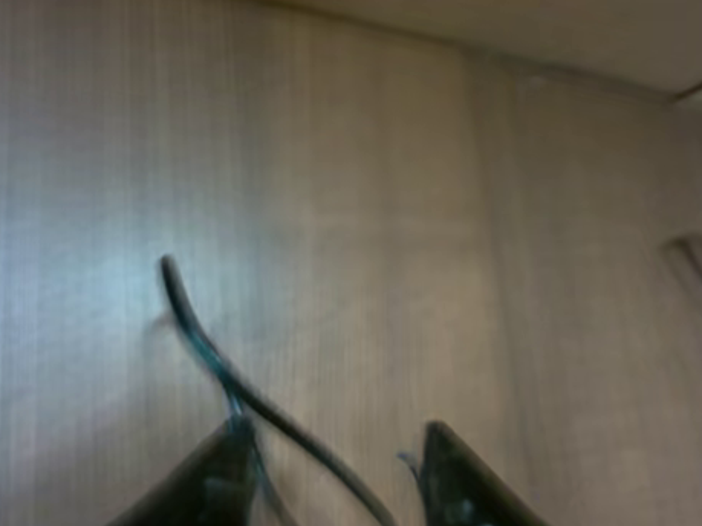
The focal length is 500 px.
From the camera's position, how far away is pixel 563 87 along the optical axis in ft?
0.931

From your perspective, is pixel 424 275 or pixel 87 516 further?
pixel 424 275

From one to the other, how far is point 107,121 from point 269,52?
7.5 cm

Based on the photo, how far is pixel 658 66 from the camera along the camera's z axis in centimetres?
28.5

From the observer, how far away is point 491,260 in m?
0.237

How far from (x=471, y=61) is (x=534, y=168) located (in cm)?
6.5

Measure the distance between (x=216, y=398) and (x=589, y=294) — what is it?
0.193 m

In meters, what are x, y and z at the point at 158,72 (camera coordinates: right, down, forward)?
(-0.076, -0.075, 0.194)

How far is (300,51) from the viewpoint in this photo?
0.726 feet

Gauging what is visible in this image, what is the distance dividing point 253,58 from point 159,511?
7.60 inches

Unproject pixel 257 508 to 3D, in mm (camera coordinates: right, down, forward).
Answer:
(-33, 87, 174)

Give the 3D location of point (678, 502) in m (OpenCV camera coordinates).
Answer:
(0.167, 0.123, 0.251)

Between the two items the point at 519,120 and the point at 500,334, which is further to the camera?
the point at 519,120

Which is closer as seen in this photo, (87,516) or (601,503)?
(87,516)

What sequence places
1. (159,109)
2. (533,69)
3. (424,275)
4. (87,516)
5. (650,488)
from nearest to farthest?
(87,516) < (159,109) < (424,275) < (650,488) < (533,69)

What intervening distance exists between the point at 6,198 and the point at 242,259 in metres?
0.081

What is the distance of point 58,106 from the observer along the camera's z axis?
17.7 cm

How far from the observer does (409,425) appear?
0.203 m

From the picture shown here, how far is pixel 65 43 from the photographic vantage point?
182 mm

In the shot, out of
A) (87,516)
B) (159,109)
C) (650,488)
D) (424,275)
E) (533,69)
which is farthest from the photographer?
(533,69)

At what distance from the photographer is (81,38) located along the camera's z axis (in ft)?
0.607

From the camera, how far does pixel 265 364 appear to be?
0.186 meters

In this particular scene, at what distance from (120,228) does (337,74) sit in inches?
4.61
